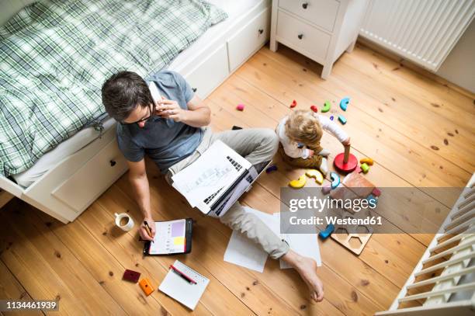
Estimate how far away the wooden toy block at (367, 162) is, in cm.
163.2
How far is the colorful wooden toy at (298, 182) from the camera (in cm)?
158.9
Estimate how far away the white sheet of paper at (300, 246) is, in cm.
144.7
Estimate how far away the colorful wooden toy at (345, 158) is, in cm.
160.9
